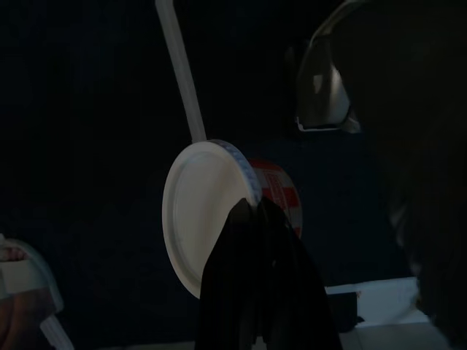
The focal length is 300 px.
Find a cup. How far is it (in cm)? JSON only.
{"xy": [203, 212], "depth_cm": 15.5}
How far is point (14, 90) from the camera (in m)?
0.51
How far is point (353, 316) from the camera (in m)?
0.64
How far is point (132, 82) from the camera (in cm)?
48.0
